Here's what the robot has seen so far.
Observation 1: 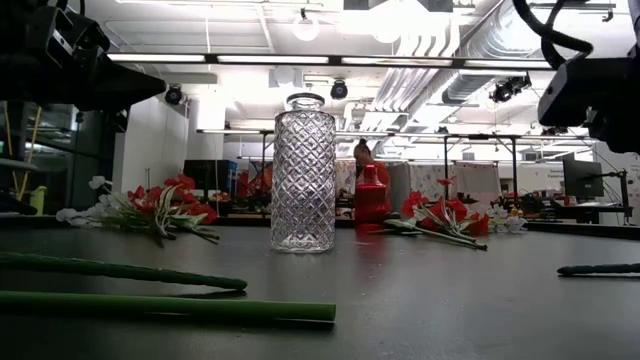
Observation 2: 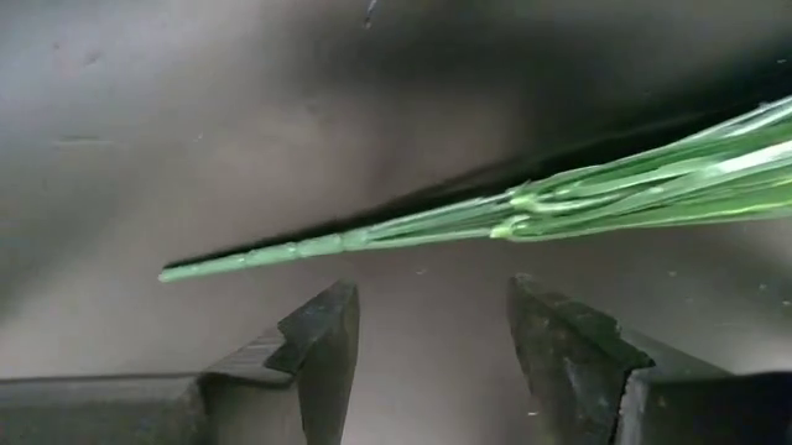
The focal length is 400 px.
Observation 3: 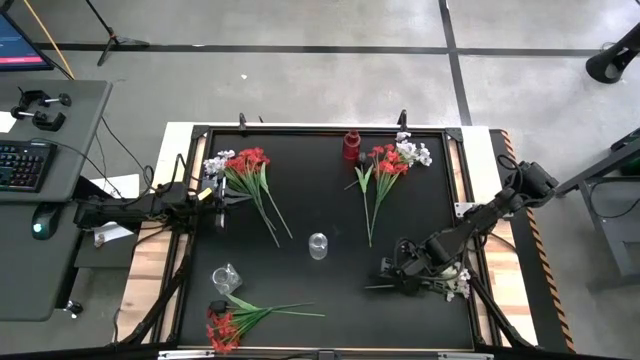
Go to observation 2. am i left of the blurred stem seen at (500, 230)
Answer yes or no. Yes.
